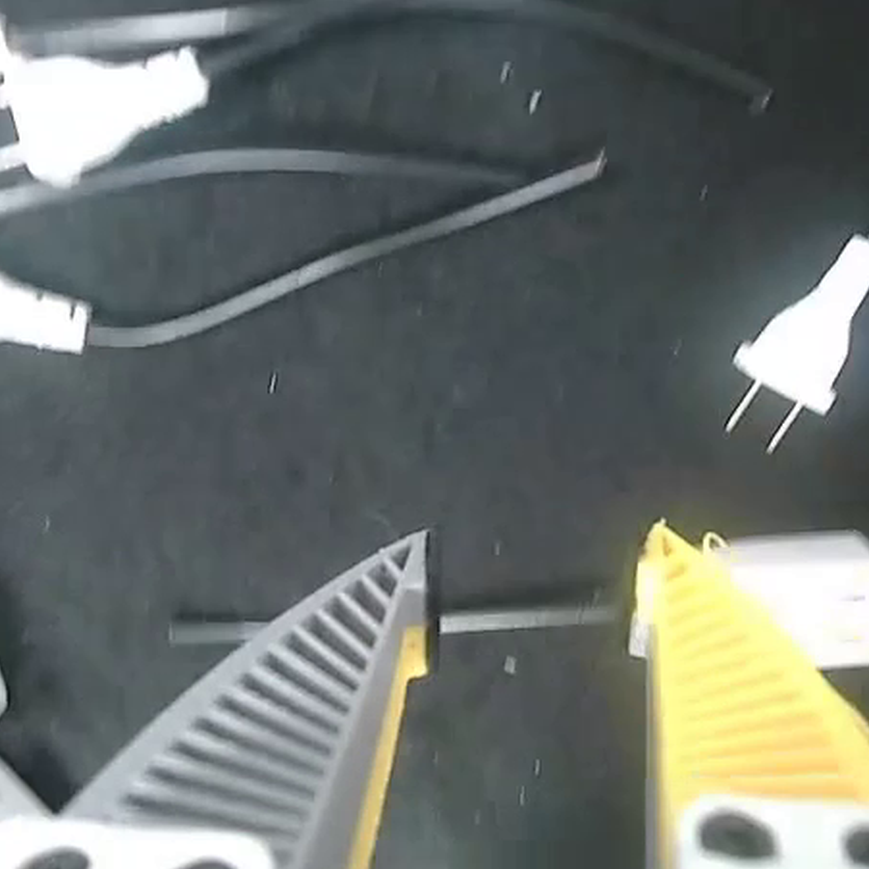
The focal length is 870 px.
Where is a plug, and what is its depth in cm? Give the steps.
Position in the image: (800, 351)
Opposite edges: (766, 326), (845, 355)
Size in pixels = √((845 − 766)² + (355 − 326)²) = 84 px
True size ≈ 2.2 cm
Distance = focal length × true size / size in pixels = 870 × 2.2 / 84 = 22.8 cm
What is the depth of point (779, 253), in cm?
21.1
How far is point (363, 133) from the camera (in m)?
0.200
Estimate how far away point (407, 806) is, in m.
0.264
